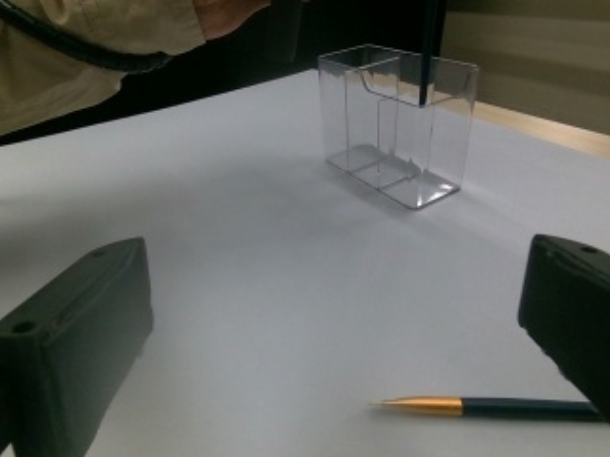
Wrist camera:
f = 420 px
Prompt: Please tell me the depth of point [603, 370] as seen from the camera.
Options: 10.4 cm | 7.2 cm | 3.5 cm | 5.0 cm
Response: 7.2 cm

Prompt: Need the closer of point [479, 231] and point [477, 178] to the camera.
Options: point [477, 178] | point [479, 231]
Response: point [479, 231]

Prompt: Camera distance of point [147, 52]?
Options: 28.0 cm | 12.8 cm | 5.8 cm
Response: 28.0 cm

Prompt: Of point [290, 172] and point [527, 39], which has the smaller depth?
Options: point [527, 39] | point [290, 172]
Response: point [290, 172]

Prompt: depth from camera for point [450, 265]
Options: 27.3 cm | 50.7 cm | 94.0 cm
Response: 27.3 cm

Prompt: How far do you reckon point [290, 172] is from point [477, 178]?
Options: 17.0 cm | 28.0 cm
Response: 17.0 cm

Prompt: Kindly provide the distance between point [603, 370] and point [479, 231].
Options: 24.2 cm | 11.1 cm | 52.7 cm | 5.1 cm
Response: 24.2 cm

